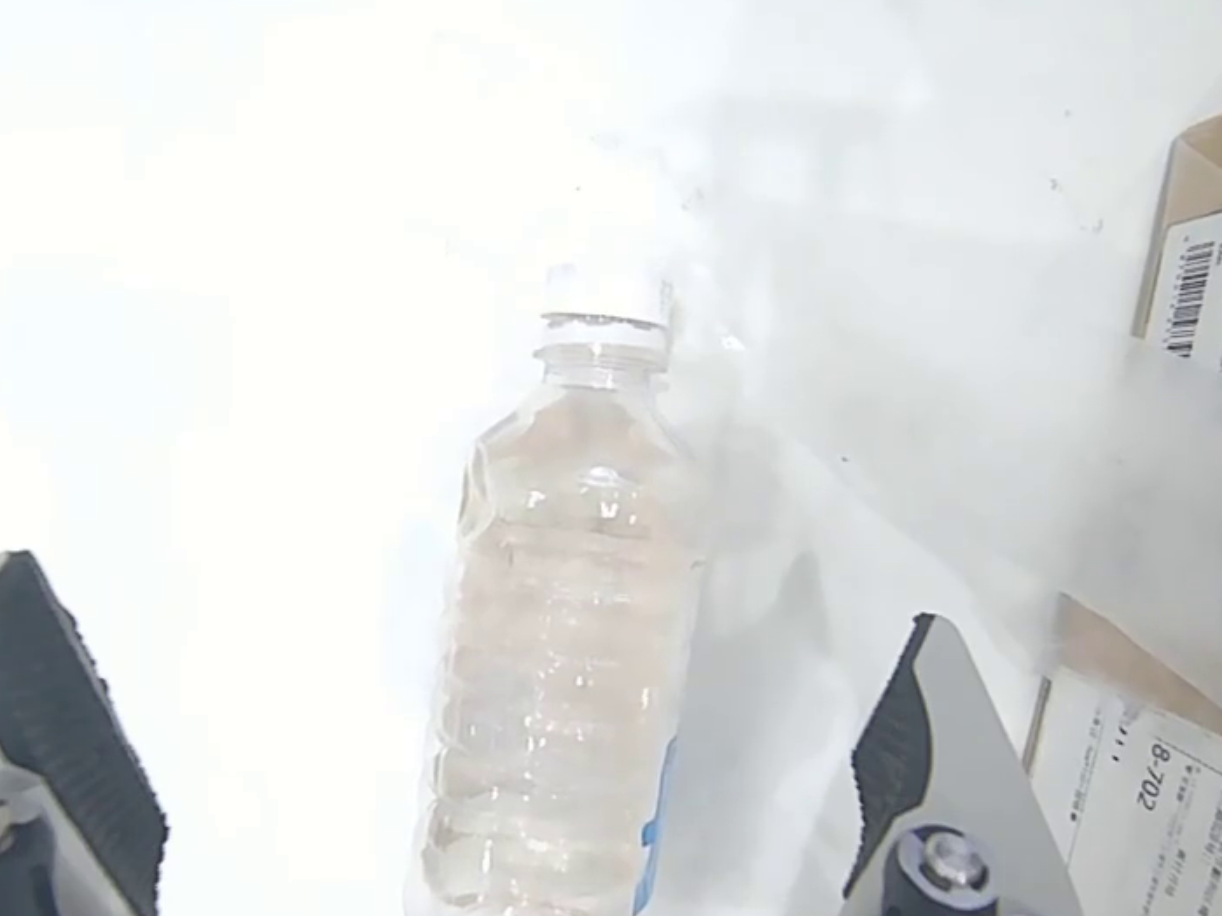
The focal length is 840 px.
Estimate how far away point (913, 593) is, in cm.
23.8
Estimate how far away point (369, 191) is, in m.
0.22
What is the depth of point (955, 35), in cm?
20.6
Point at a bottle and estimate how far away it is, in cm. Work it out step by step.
Pixel: (581, 500)
Edge pixels: (448, 621), (686, 653)
Size in pixels = sqrt((686 - 448)^2 + (653 - 621)^2) = 240 px
Actual size: about 5.6 cm
Depth = focal length * actual size / size in pixels = 840 * 5.6 / 240 = 19.6 cm
